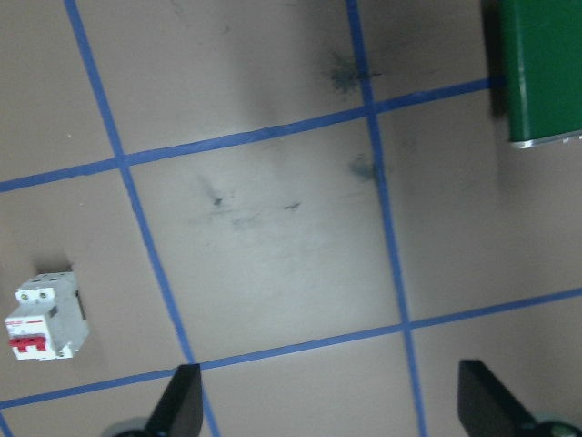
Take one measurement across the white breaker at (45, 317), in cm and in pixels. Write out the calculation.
True span ≈ 8.6 cm
Edges: (38, 275), (52, 359)
Span in the image = sqrt((52 - 38)^2 + (359 - 275)^2) = 85 px
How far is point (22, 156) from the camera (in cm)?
39.8
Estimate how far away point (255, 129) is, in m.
0.397
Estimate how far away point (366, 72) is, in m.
0.385
